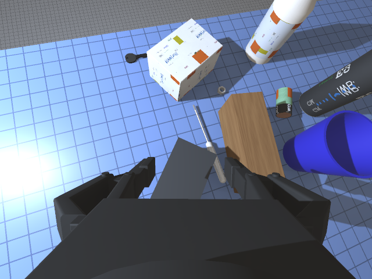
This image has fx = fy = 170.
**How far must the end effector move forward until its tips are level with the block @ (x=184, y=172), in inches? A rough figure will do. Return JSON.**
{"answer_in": 2}

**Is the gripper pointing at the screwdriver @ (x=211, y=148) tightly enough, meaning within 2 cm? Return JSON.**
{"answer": false}

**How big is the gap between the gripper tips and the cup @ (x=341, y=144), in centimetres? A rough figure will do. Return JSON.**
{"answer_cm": 26}

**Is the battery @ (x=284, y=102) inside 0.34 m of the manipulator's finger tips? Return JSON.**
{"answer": true}

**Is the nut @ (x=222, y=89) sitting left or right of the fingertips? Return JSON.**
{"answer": "right"}

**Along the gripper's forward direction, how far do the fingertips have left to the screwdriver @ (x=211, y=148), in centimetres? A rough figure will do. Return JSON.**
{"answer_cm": 13}

